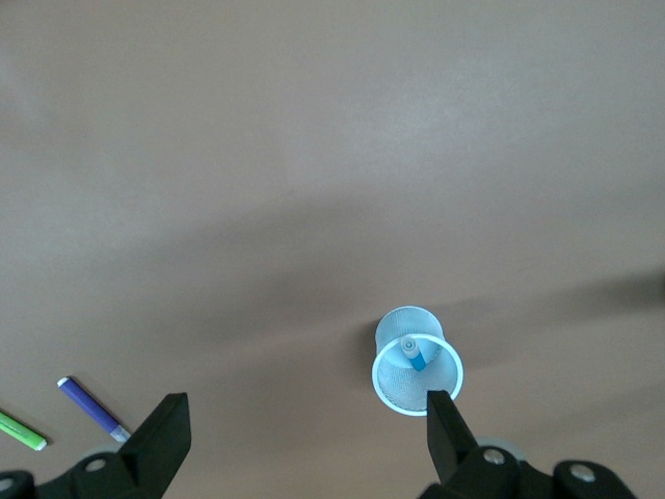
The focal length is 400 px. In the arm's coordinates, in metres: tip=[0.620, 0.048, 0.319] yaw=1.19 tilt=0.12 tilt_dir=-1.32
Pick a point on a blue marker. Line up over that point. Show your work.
Blue marker: at (414, 356)
Where the gripper would land: (348, 251)
Offset right in the picture ≈ 0.078 m
Offset up in the picture ≈ -0.125 m
Picture right, in the arm's axes = (cos(yaw), sin(yaw)) = (cos(1.19), sin(1.19)) = (0.372, 0.928)
Picture up, in the arm's axes = (-sin(yaw), cos(yaw)) = (-0.928, 0.372)
Move = offset right * picture right + offset up * picture up = 0.078 * (0.372, 0.928) + (-0.125) * (-0.928, 0.372) = (0.145, 0.026) m
New position = tip + move = (0.620, 0.048) + (0.145, 0.026) = (0.765, 0.074) m
Distance to move = sqrt(0.145^2 + 0.026^2) = 0.147 m
Already lined up (within 0.02 m)? 0.147 >= 0.02, so no
